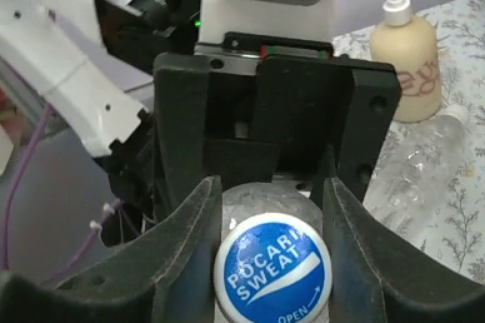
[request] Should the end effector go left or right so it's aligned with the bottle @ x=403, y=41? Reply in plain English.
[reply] The bottle @ x=403, y=41 lies to the gripper's right.
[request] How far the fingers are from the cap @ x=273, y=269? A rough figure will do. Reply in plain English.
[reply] Right now, the cap @ x=273, y=269 is 4cm from the gripper tips.
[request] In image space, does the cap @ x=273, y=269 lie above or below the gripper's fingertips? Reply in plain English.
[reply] In the photo, the cap @ x=273, y=269 is below the gripper's fingertips.
